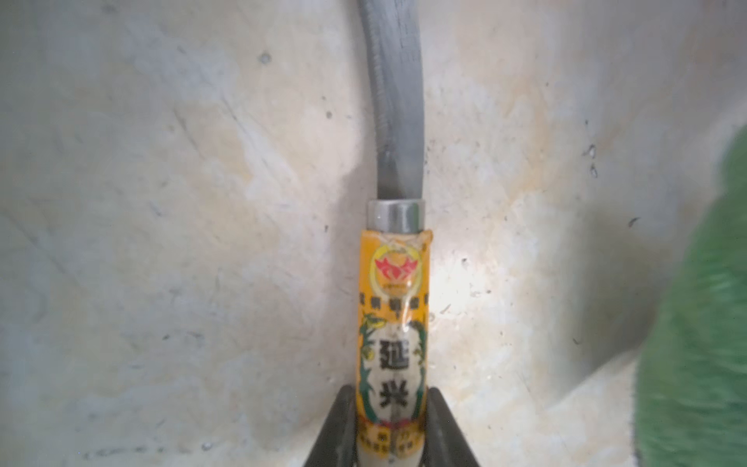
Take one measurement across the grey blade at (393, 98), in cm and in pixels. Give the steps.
Real span ≈ 1.4 cm
Opposite edges: (373, 100), (423, 96)
Span in pixels = sqrt((423 - 373)^2 + (100 - 96)^2) = 50 px
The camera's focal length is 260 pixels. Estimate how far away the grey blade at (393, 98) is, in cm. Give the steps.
Distance = focal length * real span / span in pixels = 260 * 1.4 / 50 = 7.3 cm
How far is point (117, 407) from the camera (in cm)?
7.5
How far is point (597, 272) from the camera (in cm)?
10.9
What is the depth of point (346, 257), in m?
0.084
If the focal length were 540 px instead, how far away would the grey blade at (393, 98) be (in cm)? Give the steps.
Distance = focal length * real span / span in pixels = 540 * 1.4 / 50 = 15.1 cm
